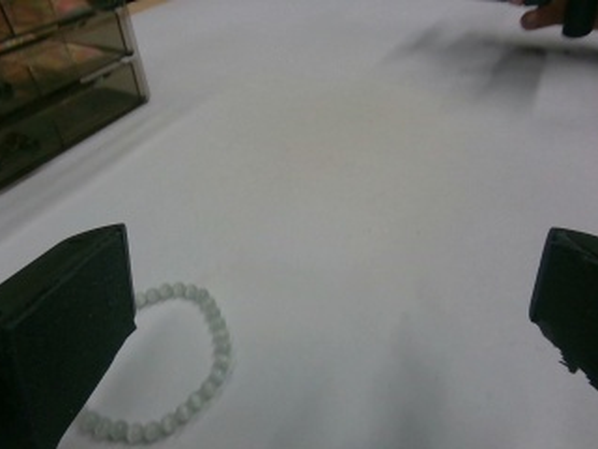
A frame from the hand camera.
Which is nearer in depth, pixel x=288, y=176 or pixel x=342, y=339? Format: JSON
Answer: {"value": "pixel x=342, y=339"}
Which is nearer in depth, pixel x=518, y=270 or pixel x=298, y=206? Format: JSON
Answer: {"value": "pixel x=518, y=270"}
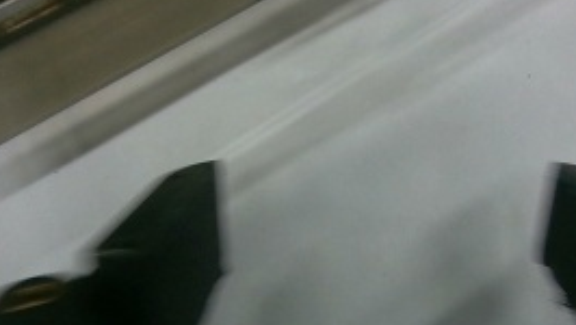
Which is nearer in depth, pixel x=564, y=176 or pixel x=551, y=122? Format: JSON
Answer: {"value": "pixel x=564, y=176"}
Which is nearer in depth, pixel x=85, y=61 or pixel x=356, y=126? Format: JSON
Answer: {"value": "pixel x=85, y=61"}
